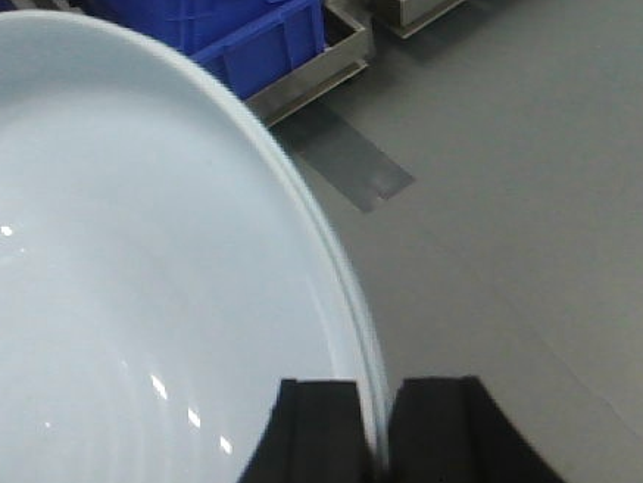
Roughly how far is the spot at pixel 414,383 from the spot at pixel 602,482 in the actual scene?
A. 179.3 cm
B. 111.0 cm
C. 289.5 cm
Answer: B
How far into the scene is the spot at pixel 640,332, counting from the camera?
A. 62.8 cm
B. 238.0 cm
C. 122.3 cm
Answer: C
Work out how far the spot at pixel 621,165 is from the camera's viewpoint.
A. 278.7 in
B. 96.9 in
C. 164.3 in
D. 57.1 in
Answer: D
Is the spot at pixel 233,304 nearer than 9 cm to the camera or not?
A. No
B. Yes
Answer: A
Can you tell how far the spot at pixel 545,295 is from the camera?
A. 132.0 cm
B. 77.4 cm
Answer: A
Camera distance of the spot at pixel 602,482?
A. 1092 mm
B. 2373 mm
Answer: A
